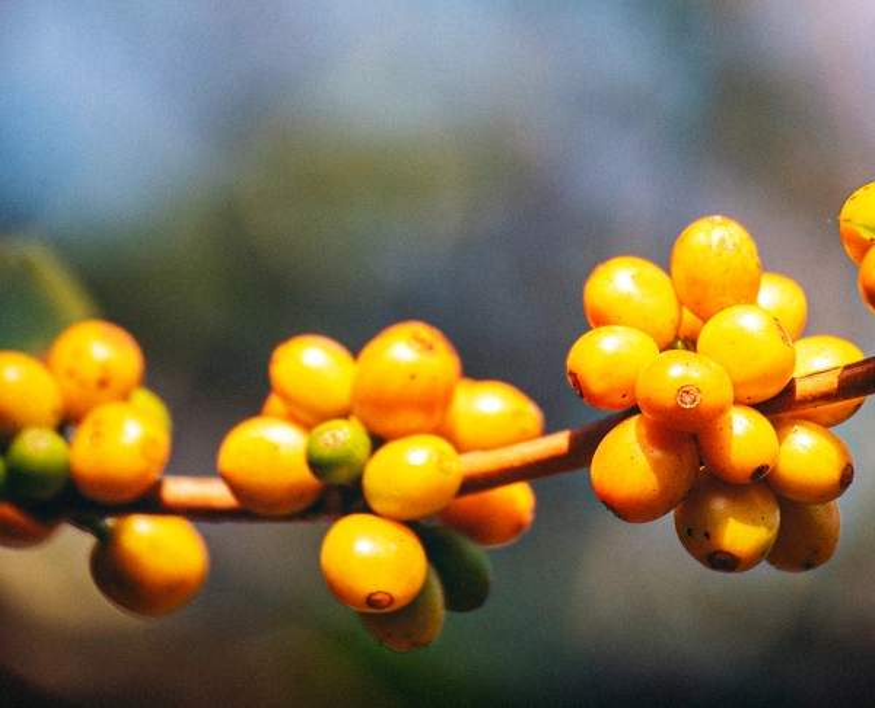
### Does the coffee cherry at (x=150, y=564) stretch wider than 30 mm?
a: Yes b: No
b

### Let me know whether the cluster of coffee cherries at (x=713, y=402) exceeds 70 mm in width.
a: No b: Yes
a

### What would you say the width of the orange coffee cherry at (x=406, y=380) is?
13 mm.

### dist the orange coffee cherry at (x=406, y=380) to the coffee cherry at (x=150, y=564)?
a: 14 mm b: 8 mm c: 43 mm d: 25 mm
c

